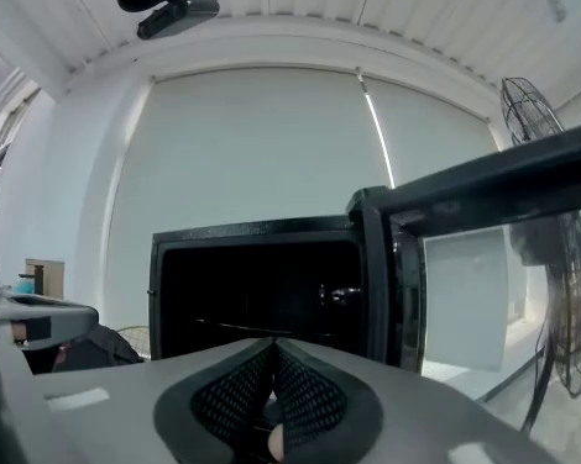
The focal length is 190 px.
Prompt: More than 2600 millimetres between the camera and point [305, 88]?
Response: no

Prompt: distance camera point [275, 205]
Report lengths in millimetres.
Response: approximately 977 millimetres

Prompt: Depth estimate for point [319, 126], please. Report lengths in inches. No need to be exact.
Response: approximately 45 inches

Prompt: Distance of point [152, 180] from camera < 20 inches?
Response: no

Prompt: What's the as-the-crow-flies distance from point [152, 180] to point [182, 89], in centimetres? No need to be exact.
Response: approximately 84 centimetres

